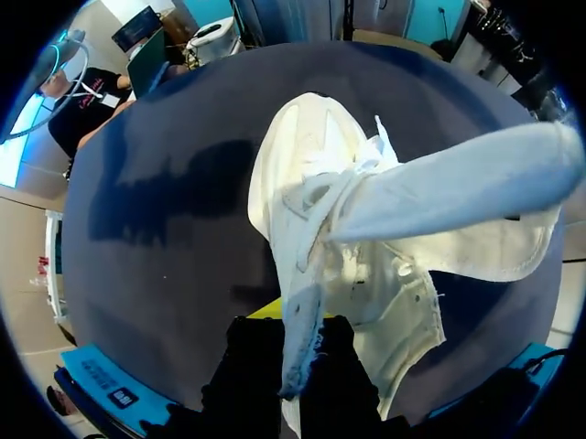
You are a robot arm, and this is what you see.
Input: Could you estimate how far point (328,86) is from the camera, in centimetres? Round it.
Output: It's 21 cm away.
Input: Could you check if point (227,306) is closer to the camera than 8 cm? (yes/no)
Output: no
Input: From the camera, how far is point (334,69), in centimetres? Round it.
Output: Around 22 cm.
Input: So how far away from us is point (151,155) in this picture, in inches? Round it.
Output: I'd estimate 10 in.
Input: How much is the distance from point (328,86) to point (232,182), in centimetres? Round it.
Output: Estimated: 18 cm.
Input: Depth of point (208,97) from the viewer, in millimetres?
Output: About 240 mm from the camera.
